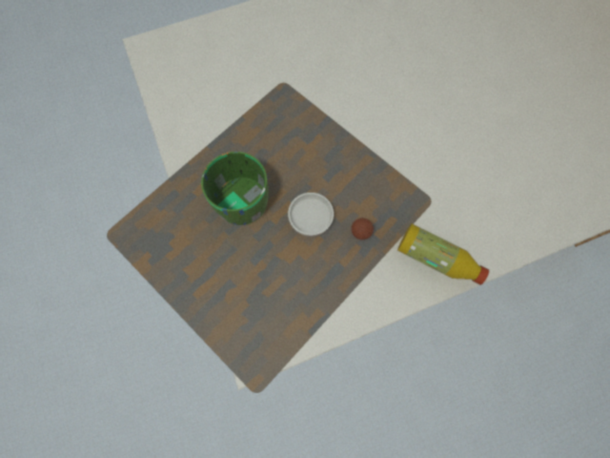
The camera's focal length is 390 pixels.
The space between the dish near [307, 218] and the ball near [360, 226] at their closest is 3.4 centimetres.
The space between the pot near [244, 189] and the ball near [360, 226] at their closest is 15.3 centimetres.
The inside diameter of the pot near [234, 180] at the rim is 10.1 centimetres.
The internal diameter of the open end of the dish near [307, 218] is 7.4 centimetres.
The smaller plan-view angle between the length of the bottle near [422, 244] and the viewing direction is 62°.
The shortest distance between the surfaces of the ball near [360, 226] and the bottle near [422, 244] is 5.0 centimetres.
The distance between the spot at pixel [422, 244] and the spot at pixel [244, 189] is 32.8 centimetres.
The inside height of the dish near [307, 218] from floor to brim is 1.6 centimetres.
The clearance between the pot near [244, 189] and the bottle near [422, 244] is 23.8 centimetres.
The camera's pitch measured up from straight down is 19°.
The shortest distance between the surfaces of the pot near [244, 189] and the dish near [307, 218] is 4.0 centimetres.
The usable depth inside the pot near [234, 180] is 8.1 centimetres.
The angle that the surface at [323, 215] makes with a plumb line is 89°.
